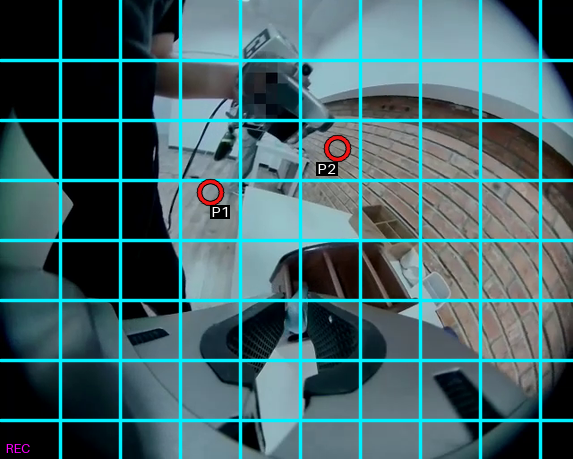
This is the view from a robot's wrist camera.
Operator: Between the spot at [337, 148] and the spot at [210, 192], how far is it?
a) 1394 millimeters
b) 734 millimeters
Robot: a
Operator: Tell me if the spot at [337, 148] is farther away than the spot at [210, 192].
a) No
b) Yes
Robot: a
